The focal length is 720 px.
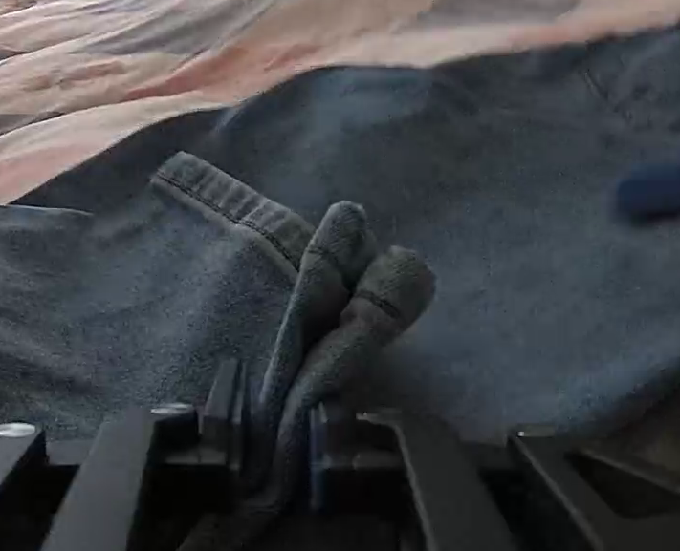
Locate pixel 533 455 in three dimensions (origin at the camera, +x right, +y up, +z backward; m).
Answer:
(0.026, -0.024, -0.091)

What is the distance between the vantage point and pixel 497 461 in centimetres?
9.4

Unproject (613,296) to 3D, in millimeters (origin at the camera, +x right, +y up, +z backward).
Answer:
(74, -7, -183)

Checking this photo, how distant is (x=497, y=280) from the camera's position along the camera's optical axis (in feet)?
0.660

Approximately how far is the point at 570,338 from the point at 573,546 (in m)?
0.105

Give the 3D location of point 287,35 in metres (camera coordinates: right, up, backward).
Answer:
(-0.041, 0.193, -0.548)

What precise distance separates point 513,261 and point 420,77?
0.150 metres

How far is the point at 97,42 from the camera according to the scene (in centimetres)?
57.4

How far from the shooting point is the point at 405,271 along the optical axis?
0.161 m

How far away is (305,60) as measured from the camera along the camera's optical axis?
1.580 feet

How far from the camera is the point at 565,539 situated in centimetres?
7.6

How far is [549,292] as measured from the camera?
0.191 m

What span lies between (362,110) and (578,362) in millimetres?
174

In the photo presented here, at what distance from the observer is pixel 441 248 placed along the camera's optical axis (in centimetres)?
22.0

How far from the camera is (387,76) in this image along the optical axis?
0.332 m

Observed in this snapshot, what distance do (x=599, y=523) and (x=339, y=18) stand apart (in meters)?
0.548
